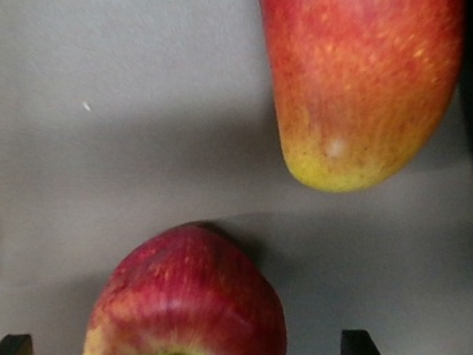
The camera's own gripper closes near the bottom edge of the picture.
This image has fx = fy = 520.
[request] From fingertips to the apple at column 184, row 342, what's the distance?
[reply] My estimate: 0.3 cm.
